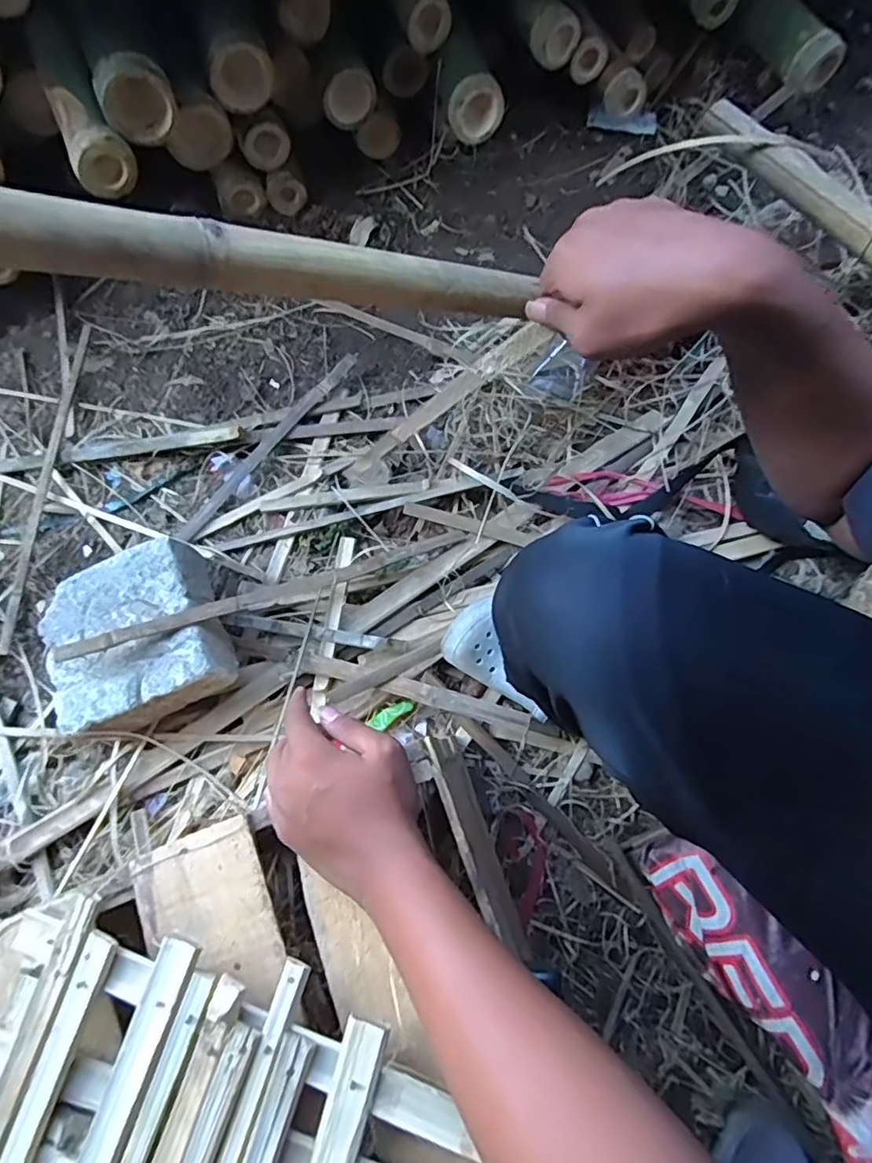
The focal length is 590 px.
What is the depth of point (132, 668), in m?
0.710
